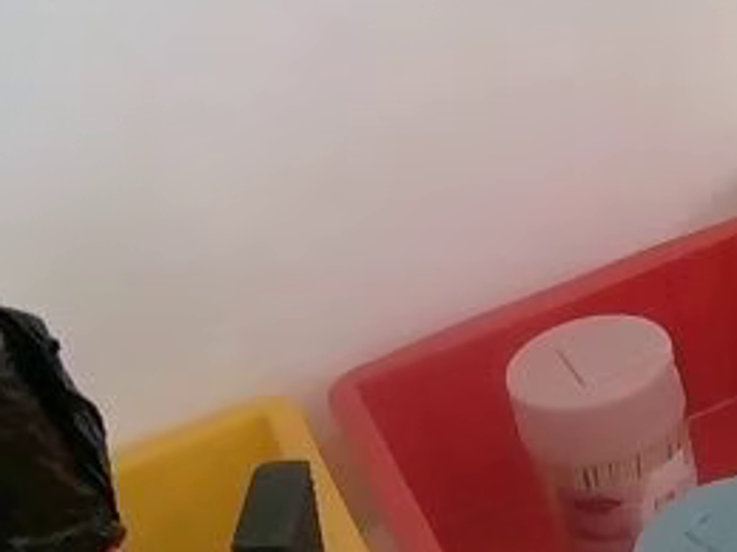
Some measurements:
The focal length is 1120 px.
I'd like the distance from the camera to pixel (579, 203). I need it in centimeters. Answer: Estimated at 42.9 centimeters.
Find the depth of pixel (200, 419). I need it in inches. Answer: Looks like 15.5 inches.
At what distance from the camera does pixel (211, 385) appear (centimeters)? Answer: Pixel (211, 385) sits about 39.1 centimeters away.
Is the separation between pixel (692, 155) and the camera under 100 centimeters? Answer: Yes.
